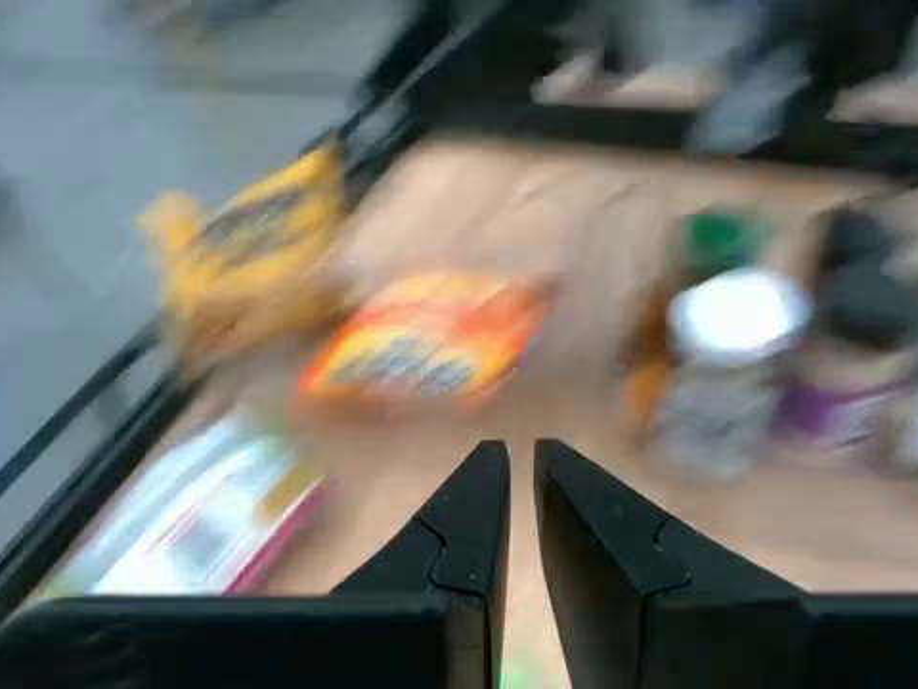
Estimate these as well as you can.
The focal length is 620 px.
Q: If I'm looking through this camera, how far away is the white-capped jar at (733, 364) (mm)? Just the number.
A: 272
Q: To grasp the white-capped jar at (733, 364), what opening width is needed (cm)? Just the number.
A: 4.7
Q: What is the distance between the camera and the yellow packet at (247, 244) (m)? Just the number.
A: 0.388
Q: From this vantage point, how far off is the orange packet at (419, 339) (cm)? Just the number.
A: 36.2
